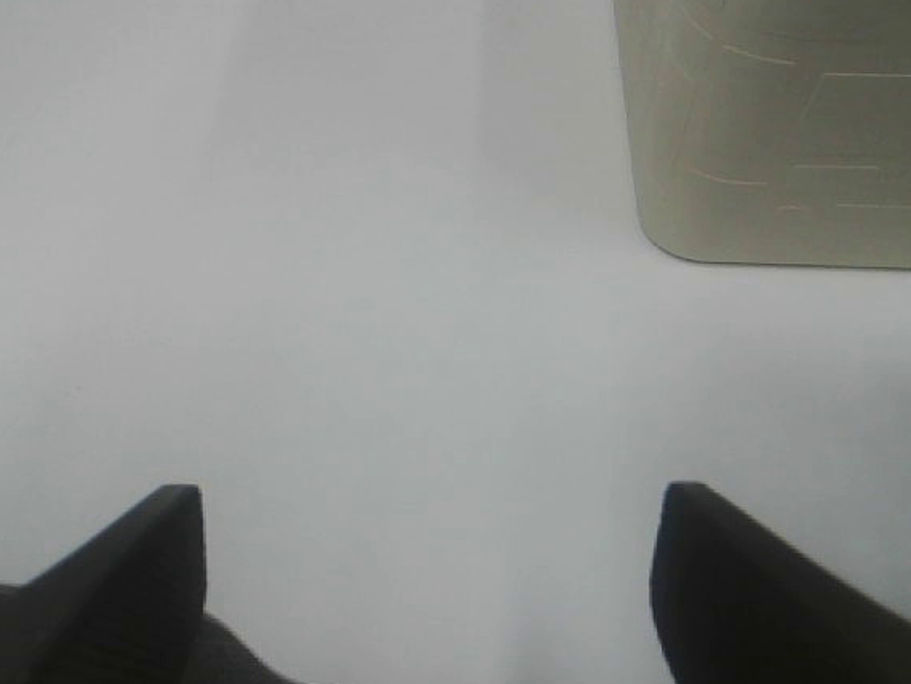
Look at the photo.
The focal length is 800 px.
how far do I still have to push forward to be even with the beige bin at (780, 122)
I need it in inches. Roughly 9.1 in
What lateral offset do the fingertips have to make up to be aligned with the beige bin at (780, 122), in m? 0.147 m right
